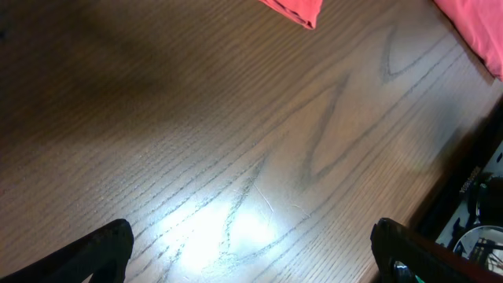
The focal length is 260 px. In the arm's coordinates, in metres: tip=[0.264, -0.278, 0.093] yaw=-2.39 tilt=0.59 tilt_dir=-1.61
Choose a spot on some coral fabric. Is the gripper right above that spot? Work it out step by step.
Coral fabric: at (475, 15)
Spot straight below the gripper: (192, 180)
Offset right in the picture: about 0.332 m
Offset up in the picture: about 0.175 m
Picture right, in the arm's axes = (cos(yaw), sin(yaw)) = (cos(-2.39), sin(-2.39)) = (-0.731, -0.683)
Picture up, in the arm's axes = (-sin(yaw), cos(yaw)) = (0.683, -0.731)
Move = offset right * picture right + offset up * picture up = 0.332 * (-0.731, -0.683) + 0.175 * (0.683, -0.731) = (-0.123, -0.355) m
New position = tip + move = (0.264, -0.278) + (-0.123, -0.355) = (0.141, -0.633) m
Distance to move = sqrt((-0.123)^2 + (-0.355)^2) = 0.376 m
Lined up (within 0.02 m)? 0.376 >= 0.02, so no
